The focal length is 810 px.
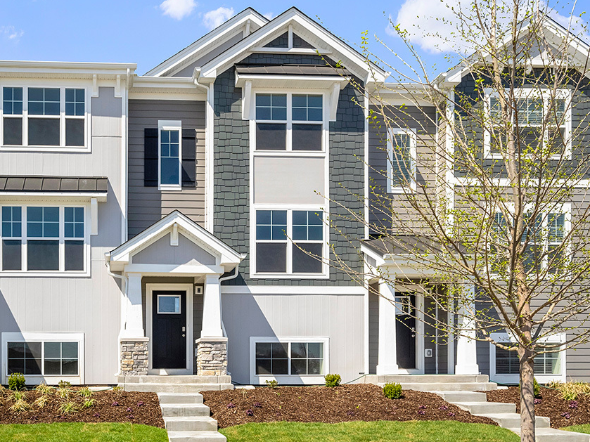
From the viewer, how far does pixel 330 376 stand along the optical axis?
16.7 metres

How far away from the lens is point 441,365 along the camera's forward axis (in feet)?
62.5

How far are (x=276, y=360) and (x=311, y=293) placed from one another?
1.69 m

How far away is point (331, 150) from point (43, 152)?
6405 mm

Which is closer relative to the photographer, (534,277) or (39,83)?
(534,277)

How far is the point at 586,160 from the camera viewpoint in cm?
826

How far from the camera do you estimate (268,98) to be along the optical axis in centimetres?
1842

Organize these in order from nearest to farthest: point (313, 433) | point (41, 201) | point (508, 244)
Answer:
point (508, 244)
point (313, 433)
point (41, 201)

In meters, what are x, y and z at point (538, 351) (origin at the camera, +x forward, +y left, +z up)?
(8.18, -2.49, -1.34)

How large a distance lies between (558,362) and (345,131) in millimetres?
7434

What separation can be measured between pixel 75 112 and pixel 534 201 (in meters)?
12.8

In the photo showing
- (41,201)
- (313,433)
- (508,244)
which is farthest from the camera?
(41,201)

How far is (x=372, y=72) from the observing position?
28.1 ft

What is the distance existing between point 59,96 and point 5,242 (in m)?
3.42

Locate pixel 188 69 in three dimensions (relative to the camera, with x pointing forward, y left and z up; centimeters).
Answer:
(2127, 278, 394)

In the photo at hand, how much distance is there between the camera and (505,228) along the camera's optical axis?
8526 millimetres

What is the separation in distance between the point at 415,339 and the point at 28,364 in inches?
348

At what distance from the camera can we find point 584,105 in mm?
19386

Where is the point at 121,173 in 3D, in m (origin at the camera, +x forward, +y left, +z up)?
(18.18, 3.87, 1.05)

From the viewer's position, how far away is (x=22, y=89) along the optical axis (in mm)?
18054

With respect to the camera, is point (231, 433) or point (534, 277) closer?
point (534, 277)

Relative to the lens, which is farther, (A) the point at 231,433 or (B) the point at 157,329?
(B) the point at 157,329

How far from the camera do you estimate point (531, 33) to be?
8083mm
